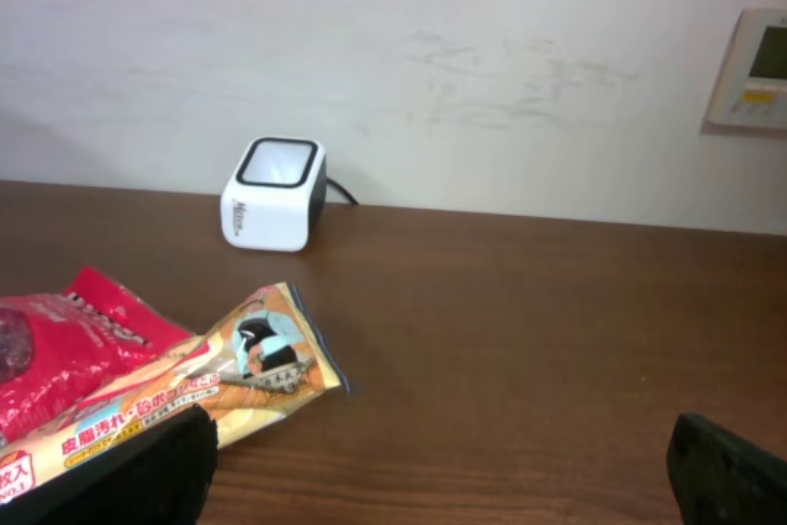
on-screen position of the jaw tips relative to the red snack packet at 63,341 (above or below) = below
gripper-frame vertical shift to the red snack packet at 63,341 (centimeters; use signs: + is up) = -9
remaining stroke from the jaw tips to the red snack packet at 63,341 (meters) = 0.16
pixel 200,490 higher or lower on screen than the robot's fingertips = lower
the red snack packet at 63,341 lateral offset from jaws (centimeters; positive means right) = -23
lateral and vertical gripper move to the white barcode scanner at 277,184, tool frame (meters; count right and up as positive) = [-0.17, -0.06]
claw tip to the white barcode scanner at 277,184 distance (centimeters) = 45
